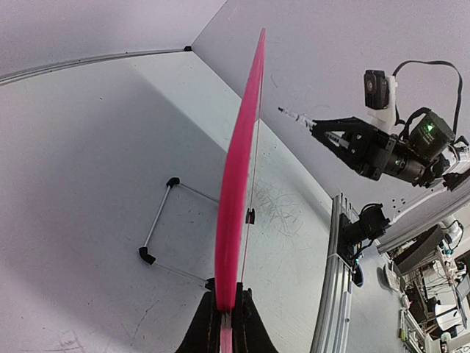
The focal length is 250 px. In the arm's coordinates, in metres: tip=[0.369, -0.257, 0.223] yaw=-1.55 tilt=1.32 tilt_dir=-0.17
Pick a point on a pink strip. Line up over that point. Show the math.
Pink strip: at (232, 209)
Spot straight below the gripper: (110, 335)
Error right in the picture: about -0.028 m (measured in the arm's xy plane; from this camera angle, the point appears right of the landing spot)
Error up in the picture: about 0.010 m
Picture right, in the arm's axes = (cos(yaw), sin(yaw)) = (cos(-1.55), sin(-1.55)) = (0.021, -1.000)
Picture up, in the arm's axes = (-sin(yaw), cos(yaw)) = (1.000, 0.021)
Move = error right * picture right + error up * picture up = -0.028 * (0.021, -1.000) + 0.010 * (1.000, 0.021) = (0.009, 0.028) m
New position = tip + move = (0.369, -0.257) + (0.009, 0.028) = (0.378, -0.229) m
Distance to move = sqrt(0.009^2 + 0.028^2) = 0.029 m
Lined up before the move (within 0.02 m)? 0.029 >= 0.02, so no
